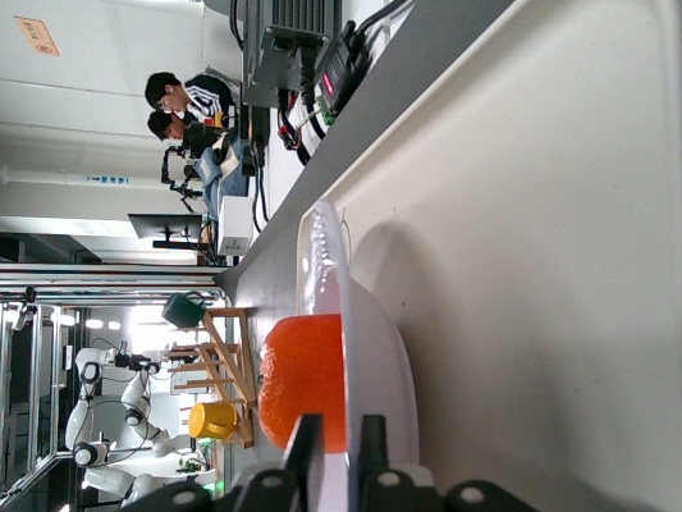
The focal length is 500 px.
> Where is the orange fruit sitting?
The orange is in a white plastic container.
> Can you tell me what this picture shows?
It is a sideways view from a robot gripper of an orange in a white container on a pale surface, with a wooden stand, white robot arms and two people in the background.
> Does the camera see pixel 576,184 from a shorter distance than pixel 415,145?
yep
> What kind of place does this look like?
An indoor robotics lab or workshop
> Report the depth value at the orange at 298,375. Measure in millimeters. Leave out the unit.
205
